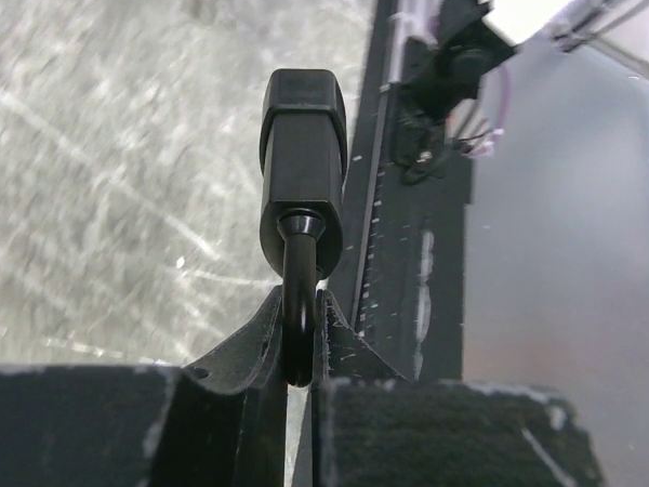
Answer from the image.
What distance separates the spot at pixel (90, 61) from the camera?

39.1 cm.

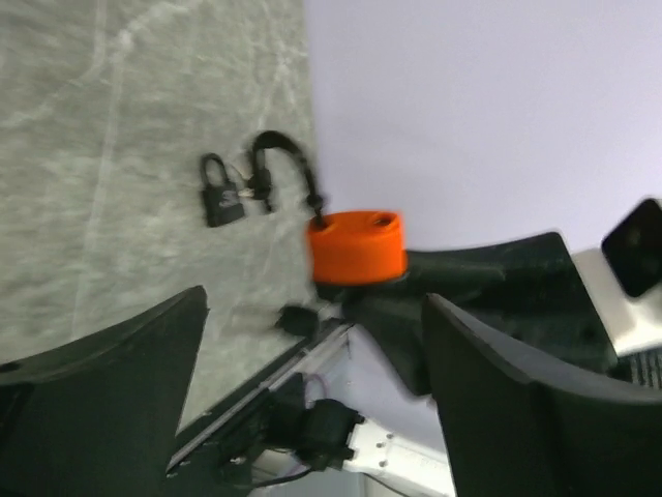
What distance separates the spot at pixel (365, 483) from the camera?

96.2 cm.

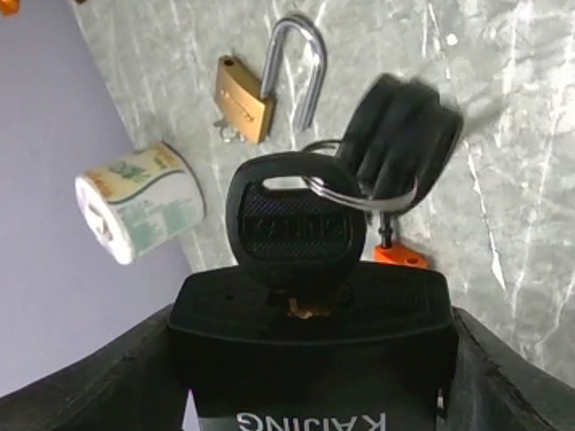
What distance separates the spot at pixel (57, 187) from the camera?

74.8 cm.

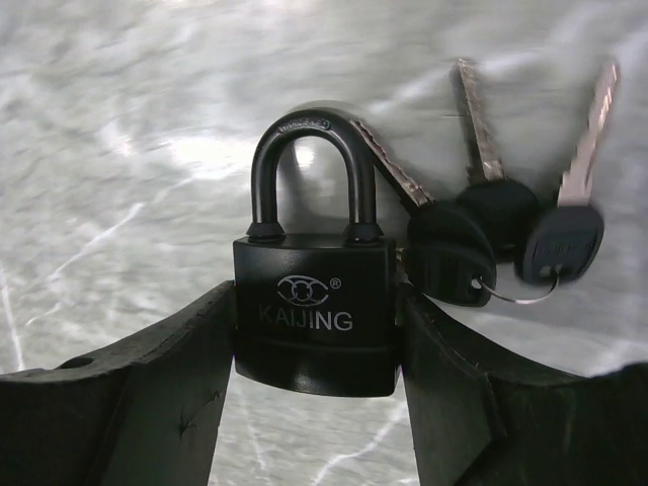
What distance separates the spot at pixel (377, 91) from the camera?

11.9 cm.

